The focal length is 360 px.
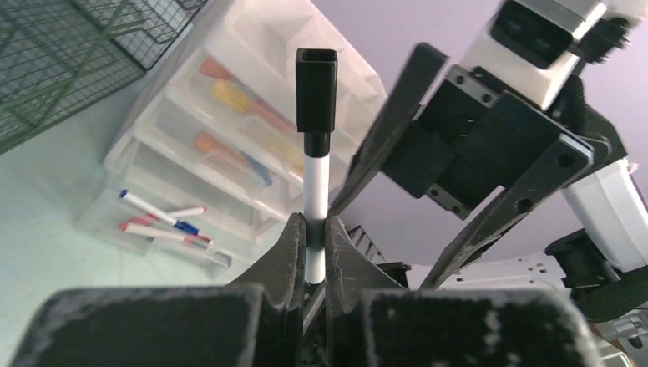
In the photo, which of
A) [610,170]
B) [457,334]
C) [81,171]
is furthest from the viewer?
[81,171]

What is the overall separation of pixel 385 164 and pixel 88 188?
0.316 metres

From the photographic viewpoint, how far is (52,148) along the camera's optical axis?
1.213 ft

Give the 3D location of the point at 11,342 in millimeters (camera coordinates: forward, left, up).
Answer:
(266, 234, -119)

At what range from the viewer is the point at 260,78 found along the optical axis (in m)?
0.343

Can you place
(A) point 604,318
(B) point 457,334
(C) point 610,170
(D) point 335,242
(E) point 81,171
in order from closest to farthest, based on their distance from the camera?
1. (B) point 457,334
2. (D) point 335,242
3. (C) point 610,170
4. (E) point 81,171
5. (A) point 604,318

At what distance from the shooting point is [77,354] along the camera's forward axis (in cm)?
3.0

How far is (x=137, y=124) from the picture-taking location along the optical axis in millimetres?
378

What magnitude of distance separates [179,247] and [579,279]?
1.581ft

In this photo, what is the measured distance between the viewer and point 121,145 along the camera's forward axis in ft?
1.322

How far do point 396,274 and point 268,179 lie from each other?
8.38 inches

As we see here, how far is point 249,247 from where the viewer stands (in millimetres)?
516

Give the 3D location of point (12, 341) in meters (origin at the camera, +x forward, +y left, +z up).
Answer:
(0.266, 0.233, -0.118)

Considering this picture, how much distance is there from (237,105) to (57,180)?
0.640 feet

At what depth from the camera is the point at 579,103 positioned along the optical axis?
0.273 m

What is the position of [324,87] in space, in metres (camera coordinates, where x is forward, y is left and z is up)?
(0.109, 0.000, 0.029)

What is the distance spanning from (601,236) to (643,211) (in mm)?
43

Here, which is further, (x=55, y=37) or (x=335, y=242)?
(x=55, y=37)

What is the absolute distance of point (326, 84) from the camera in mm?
109

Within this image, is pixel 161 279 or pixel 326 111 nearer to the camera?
pixel 326 111

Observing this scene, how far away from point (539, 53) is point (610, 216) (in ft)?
0.831

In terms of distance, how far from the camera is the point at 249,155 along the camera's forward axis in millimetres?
406
